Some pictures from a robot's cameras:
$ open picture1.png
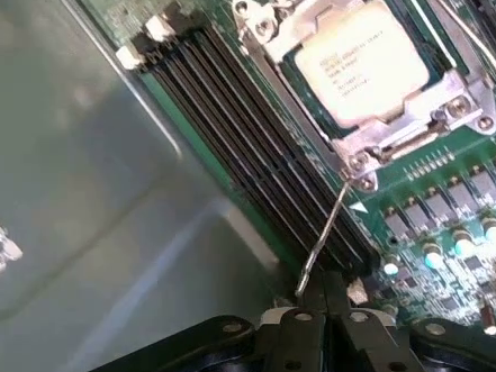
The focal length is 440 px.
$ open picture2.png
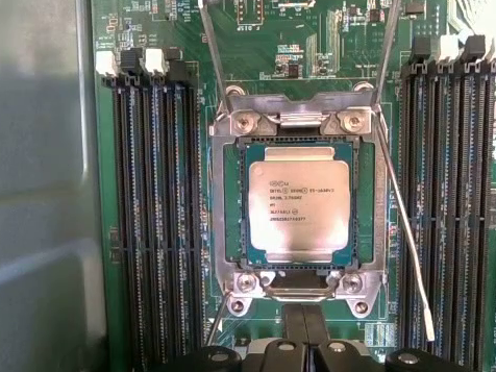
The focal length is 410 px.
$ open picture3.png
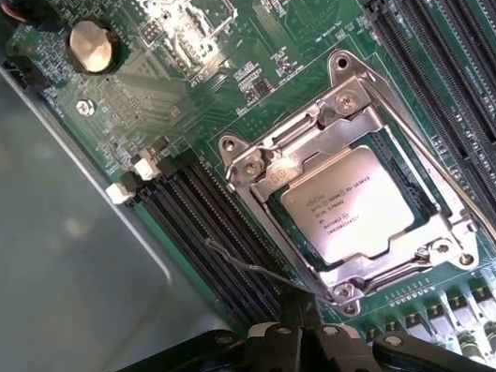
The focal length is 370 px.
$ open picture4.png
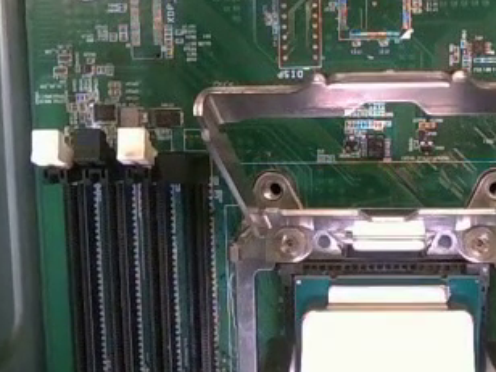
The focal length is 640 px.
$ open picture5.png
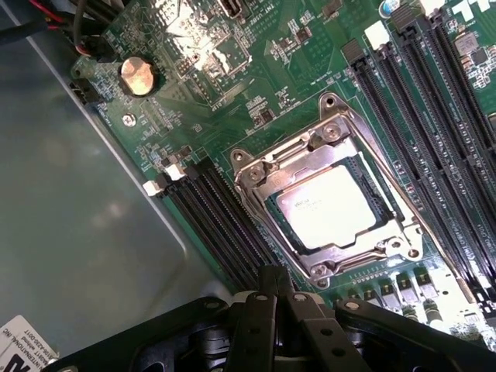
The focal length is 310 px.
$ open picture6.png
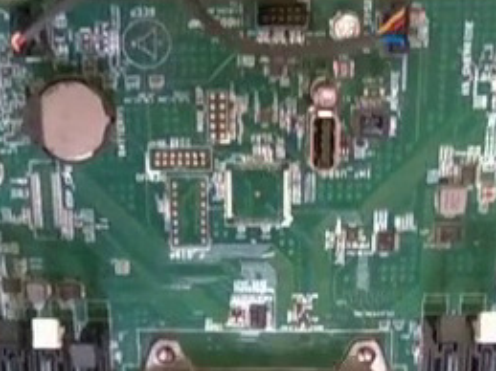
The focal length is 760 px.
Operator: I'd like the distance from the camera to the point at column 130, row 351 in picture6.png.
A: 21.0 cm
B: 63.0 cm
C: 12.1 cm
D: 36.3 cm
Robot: A
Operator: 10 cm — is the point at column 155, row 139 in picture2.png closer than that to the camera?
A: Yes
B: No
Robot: B
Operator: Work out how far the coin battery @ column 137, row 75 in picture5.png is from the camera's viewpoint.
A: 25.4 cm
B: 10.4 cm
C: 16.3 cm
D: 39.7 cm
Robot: C
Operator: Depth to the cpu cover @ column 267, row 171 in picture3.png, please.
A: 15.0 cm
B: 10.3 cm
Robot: A
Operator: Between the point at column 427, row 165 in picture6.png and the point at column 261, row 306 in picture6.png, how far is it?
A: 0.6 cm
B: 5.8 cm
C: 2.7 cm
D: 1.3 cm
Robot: B
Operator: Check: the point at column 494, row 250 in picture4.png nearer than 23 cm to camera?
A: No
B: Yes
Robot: B
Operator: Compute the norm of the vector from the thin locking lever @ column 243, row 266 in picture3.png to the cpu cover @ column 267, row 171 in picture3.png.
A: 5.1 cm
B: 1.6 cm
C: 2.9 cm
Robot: A
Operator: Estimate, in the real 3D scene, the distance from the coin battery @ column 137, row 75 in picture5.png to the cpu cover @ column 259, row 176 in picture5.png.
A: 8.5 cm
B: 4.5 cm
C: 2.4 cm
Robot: A
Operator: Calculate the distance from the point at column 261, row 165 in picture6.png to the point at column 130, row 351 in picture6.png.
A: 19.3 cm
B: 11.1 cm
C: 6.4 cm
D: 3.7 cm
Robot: C
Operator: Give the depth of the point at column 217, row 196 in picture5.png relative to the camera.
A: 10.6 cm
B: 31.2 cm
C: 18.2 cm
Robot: C
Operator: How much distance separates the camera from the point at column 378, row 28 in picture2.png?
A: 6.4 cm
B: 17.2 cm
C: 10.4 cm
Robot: B
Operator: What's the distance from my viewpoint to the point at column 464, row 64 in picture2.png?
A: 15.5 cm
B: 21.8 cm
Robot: A
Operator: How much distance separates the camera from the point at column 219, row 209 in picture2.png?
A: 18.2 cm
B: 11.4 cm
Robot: A
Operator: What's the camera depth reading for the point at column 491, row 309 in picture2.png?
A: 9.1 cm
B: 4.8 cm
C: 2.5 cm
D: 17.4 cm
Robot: D
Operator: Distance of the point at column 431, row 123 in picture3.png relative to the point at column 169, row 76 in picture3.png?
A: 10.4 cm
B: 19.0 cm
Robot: A
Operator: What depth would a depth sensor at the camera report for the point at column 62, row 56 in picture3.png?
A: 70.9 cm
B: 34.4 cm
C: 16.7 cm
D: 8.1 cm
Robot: C
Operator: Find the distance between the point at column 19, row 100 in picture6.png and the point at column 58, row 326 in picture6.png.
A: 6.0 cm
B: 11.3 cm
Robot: A
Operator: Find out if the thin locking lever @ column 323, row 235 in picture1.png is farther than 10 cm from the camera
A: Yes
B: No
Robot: A
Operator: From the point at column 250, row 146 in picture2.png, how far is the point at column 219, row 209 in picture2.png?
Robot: 3.1 cm.
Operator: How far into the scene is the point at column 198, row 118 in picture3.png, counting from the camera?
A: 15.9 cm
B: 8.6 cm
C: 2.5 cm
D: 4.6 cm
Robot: A
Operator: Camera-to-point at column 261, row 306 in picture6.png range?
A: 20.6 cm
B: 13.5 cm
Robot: A
